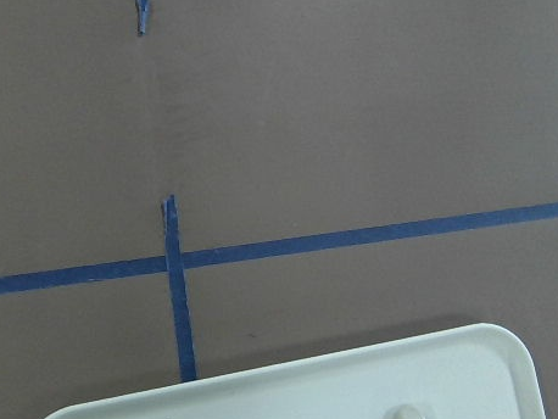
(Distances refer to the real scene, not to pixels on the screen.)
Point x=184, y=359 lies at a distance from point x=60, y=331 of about 73 mm.
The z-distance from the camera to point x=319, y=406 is 336 mm.
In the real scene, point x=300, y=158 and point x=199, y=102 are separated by 73 mm, point to point.
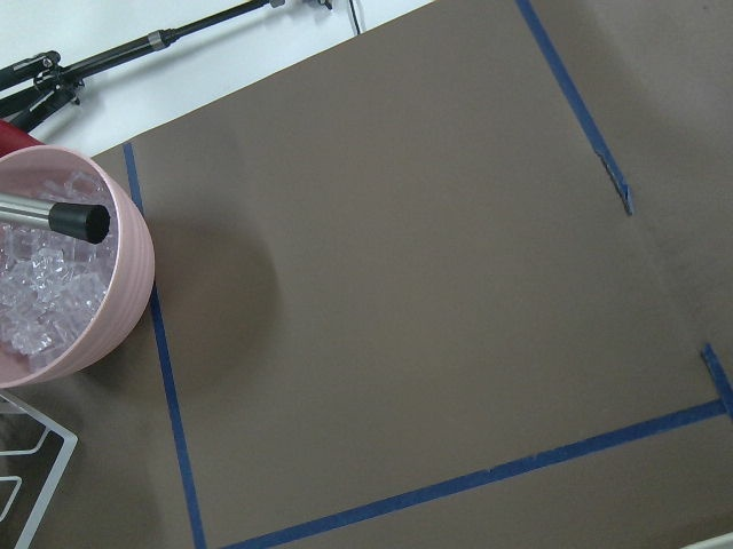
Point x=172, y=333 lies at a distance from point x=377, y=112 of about 267 mm.
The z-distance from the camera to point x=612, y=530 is 350 mm.
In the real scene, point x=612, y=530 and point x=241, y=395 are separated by 289 mm, point to point.
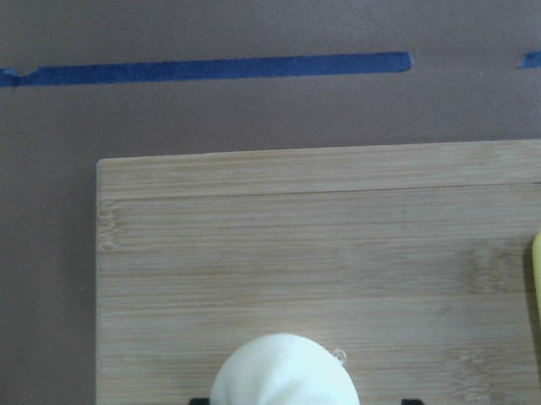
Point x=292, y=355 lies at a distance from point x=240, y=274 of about 41 mm.
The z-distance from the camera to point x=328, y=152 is 173 mm.
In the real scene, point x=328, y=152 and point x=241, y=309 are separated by 79 mm, point to point.
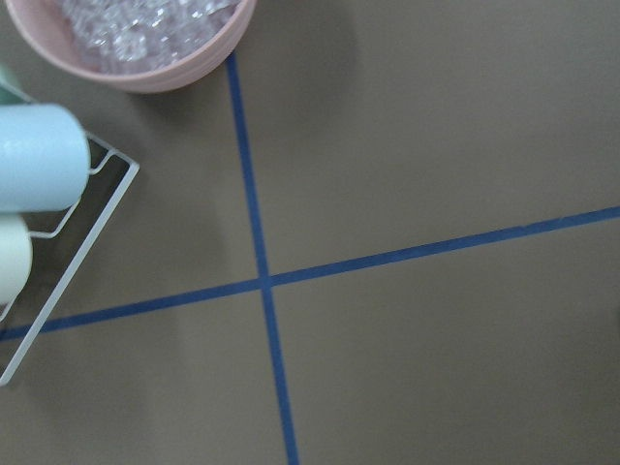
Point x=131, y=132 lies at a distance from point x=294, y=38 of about 176 mm.
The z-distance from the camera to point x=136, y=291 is 407 mm.
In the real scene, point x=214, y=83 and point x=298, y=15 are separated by 103 mm, point to point.
